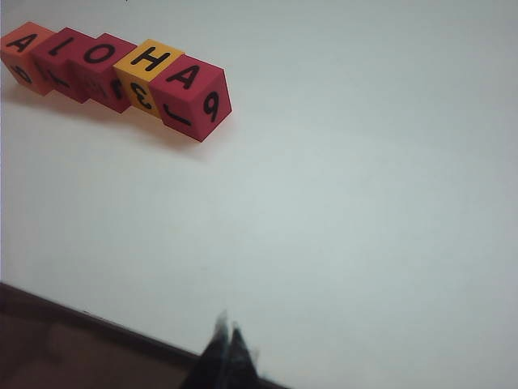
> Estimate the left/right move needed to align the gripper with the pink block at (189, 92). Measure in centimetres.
Left: 6.1 cm.
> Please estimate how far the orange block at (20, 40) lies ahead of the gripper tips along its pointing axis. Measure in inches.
13.8 in.
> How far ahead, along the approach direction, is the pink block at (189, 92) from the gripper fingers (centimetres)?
25.7 cm.
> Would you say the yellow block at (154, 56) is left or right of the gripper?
Left.
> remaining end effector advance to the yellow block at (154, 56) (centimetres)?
31.0 cm.
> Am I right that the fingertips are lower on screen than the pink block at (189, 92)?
Yes.
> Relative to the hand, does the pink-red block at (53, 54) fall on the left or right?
Left.
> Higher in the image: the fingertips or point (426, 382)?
The fingertips.
